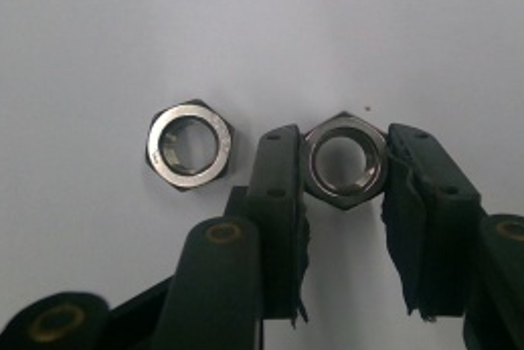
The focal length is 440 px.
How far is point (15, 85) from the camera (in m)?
0.12
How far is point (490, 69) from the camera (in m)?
0.12
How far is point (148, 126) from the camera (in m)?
0.12
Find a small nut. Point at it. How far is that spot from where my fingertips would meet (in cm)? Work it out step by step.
Where the fingertips would meet: pixel (341, 159), depth ≈ 11.2 cm
Small nut: pixel (189, 112), depth ≈ 10.9 cm
Forward = object depth - fingertip depth = 10.9 - 11.2 = -0.3 cm
Right of the fingertips ≈ -3.8 cm
Down from the fingertips ≈ -1.2 cm
Distance = √(forward² + right² + down²) = √((-0.3)² + (-3.8)² + (-1.2)²) = 4.0 cm
